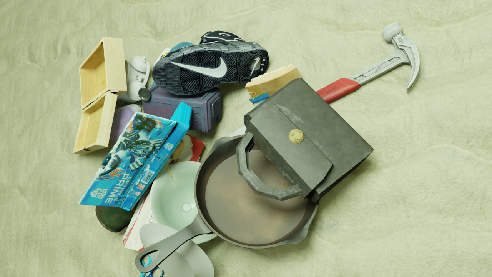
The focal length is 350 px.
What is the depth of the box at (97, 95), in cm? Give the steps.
Edges: (106, 36), (98, 150)
Physical size across the view ~ 28.2 cm
Size in the image = sqrt((106 - 98)**2 + (150 - 36)**2) = 114 px
Depth = focal length * physical size / size in the image = 350 * 28.2 / 114 = 86.6 cm
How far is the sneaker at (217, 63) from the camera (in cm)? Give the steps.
Edges: (152, 77), (265, 49)
Physical size across the view ~ 25.2 cm
Size in the image = sqrt((265 - 152)**2 + (77 - 49)**2) = 116 px
Depth = focal length * physical size / size in the image = 350 * 25.2 / 116 = 76.0 cm
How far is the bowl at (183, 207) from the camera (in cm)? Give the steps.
Edges: (178, 162), (196, 243)
Physical size across the view ~ 17.5 cm
Size in the image = sqrt((196 - 178)**2 + (243 - 162)**2) = 83 px
Depth = focal length * physical size / size in the image = 350 * 17.5 / 83 = 73.8 cm
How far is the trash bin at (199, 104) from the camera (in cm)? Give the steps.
Edges: (142, 104), (222, 110)
Physical size across the view ~ 17.7 cm
Size in the image = sqrt((222 - 142)**2 + (110 - 104)**2) = 80 px
Depth = focal length * physical size / size in the image = 350 * 17.7 / 80 = 77.4 cm
